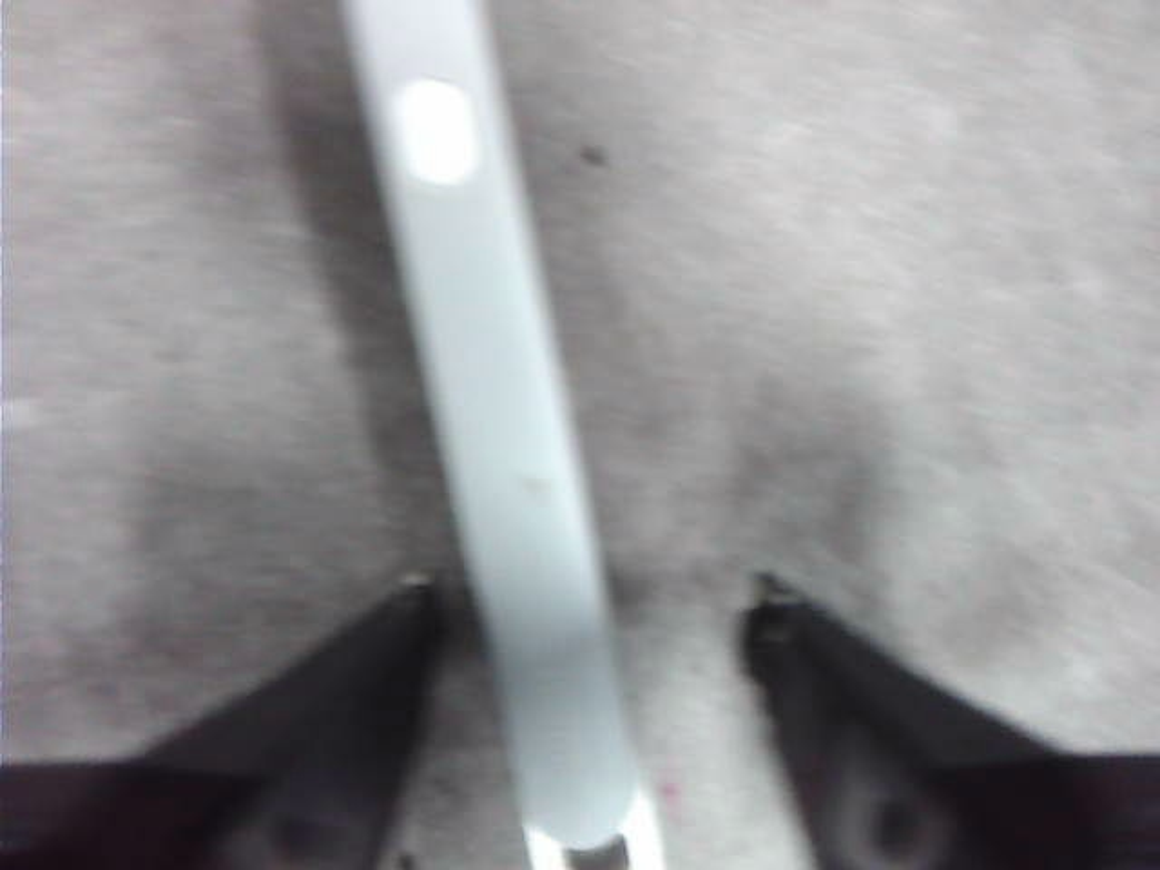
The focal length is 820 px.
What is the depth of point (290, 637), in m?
0.133
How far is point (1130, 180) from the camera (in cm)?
15.7
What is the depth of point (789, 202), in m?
0.150
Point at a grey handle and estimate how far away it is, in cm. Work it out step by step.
Pixel: (510, 455)
Opposite edges: (437, 431), (568, 403)
Apparent size = sqrt((568 - 437)**2 + (431 - 403)**2) = 134 px
Actual size ~ 1.8 cm
Distance from the camera = focal length * actual size / apparent size = 820 * 1.8 / 134 = 11.0 cm
